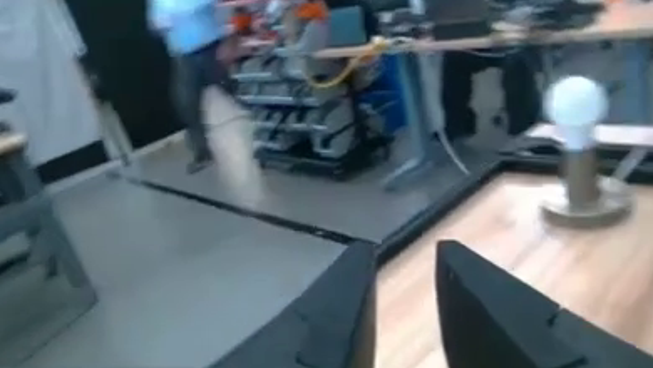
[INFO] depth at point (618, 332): 41.5 centimeters.
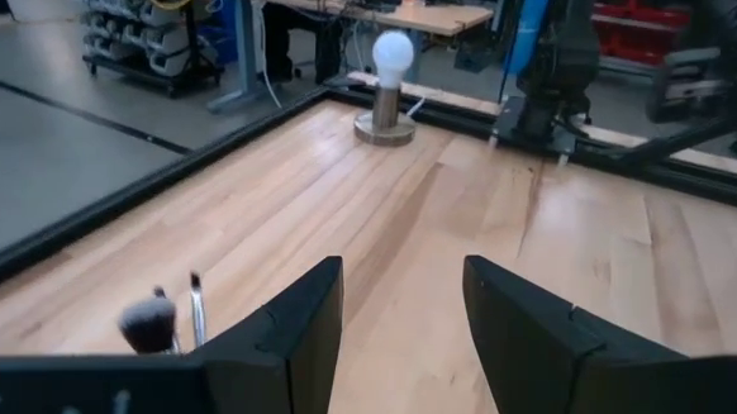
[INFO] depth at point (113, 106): 262.3 centimeters.
